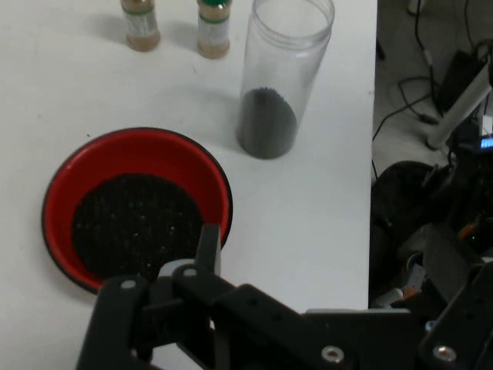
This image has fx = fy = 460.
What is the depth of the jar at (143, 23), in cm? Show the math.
Physical size ~ 3.1 cm
Edge pixels: (127, 26), (156, 22)
Size in the image = sqrt((156 - 127)**2 + (26 - 22)**2) = 29 px
Depth = focal length * physical size / size in the image = 460 * 3.1 / 29 = 49.2 cm
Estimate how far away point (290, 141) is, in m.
0.471
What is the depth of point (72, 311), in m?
0.404
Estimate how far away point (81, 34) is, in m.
0.541
